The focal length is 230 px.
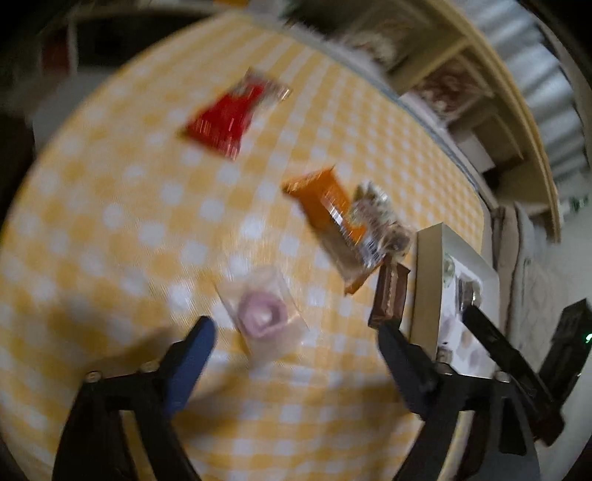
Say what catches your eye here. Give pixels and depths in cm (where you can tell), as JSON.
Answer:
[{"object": "clear-wrapped pink sweet", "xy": [262, 313]}, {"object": "checked cloth", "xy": [111, 222], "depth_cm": 17.0}]

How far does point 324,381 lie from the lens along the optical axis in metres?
0.260

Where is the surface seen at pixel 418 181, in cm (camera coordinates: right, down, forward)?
(23.7, -15.1, 40.6)

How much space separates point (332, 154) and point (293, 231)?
13.6 cm

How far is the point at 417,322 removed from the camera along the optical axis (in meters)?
0.309

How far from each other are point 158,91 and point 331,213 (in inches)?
10.55

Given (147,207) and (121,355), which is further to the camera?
(147,207)

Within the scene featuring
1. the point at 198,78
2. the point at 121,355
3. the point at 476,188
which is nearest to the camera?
the point at 121,355

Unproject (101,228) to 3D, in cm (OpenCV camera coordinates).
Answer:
(-18.2, -2.8, 16.4)

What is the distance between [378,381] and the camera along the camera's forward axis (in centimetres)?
29.5

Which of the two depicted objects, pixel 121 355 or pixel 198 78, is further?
pixel 198 78

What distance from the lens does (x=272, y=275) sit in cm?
24.7

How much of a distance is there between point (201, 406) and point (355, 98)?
0.513 metres

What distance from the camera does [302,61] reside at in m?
0.314

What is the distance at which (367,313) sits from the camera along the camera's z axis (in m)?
0.303

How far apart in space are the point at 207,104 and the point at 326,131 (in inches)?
6.86

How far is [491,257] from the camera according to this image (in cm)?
54.5

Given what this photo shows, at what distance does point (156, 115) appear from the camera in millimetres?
197
